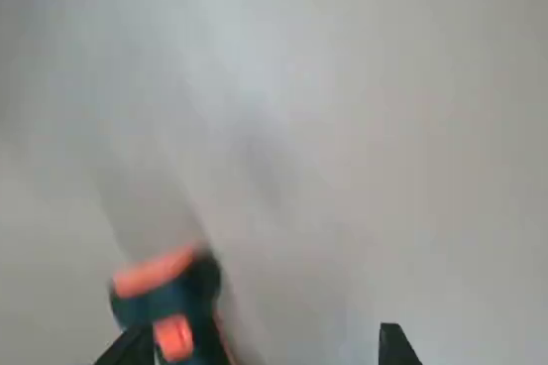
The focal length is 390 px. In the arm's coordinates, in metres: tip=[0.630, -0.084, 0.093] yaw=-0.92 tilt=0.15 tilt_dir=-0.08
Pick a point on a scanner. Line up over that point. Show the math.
Scanner: at (184, 342)
Going straight down, the gripper lands at: (264, 281)
Gap right in the picture ≈ -0.038 m
Gap up in the picture ≈ -0.014 m
Picture right, in the arm's axes = (cos(yaw), sin(yaw)) = (cos(-0.92), sin(-0.92)) = (0.606, -0.796)
Picture up, in the arm's axes = (-sin(yaw), cos(yaw)) = (0.796, 0.606)
Move = gap right × picture right + gap up × picture up = -0.038 × (0.606, -0.796) + (-0.014) × (0.796, 0.606) = (-0.034, 0.022) m
New position = tip + move = (0.630, -0.084) + (-0.034, 0.022) = (0.596, -0.062) m
Length of the move = √((-0.034)² + 0.022²) = 0.040 m
Lined up already (within 0.02 m)? 0.040 ≥ 0.02, so no
